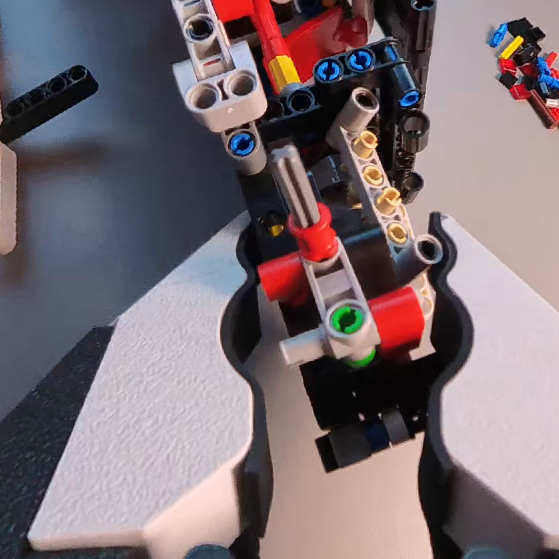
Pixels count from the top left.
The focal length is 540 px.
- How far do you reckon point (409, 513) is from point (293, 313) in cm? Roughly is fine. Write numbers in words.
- eleven centimetres
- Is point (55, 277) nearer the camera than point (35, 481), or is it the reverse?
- point (35, 481)
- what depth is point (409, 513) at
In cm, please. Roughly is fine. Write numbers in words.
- eighteen centimetres
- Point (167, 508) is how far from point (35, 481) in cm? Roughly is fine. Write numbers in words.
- two centimetres
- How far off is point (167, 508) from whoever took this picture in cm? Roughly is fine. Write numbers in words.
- seven centimetres
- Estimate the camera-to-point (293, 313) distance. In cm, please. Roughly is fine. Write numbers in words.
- twelve centimetres
